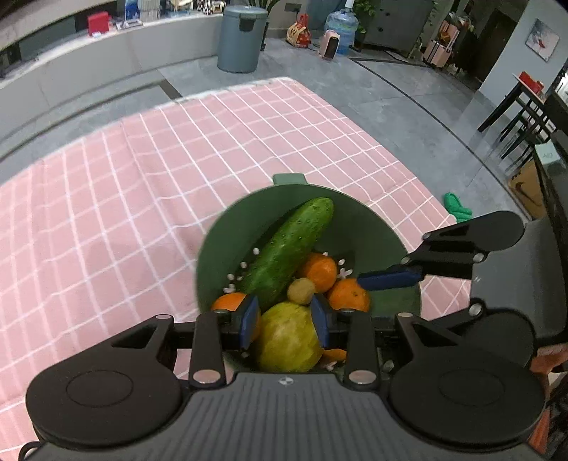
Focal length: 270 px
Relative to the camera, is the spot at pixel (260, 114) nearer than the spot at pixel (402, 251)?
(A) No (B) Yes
(A)
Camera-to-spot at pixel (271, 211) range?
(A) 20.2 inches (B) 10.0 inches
(B)
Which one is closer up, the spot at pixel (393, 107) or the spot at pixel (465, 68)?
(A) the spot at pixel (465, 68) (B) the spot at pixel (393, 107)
(B)
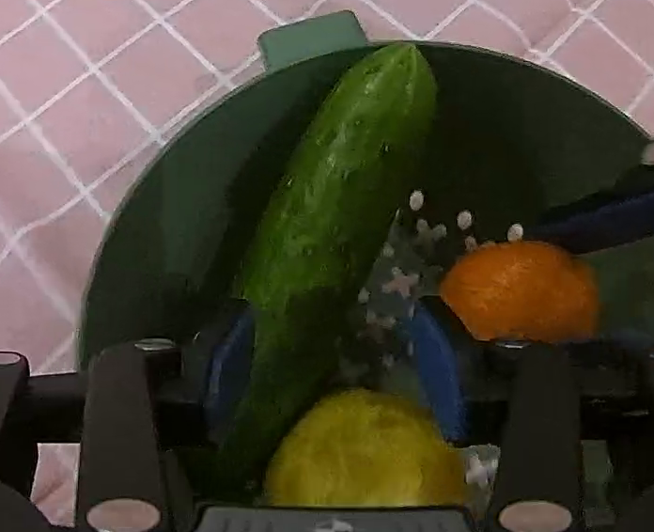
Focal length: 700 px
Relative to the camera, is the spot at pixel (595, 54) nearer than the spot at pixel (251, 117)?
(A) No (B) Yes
(A)
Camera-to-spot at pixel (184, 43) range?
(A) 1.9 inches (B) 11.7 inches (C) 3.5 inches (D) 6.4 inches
(B)
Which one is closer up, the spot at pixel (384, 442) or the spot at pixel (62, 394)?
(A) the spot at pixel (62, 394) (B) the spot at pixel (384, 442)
(A)
